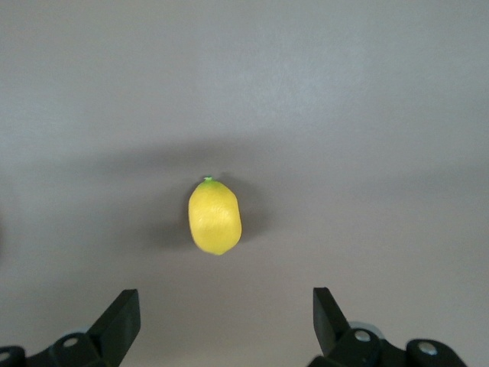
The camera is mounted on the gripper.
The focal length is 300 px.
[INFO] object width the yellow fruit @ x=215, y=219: 2.3 inches.
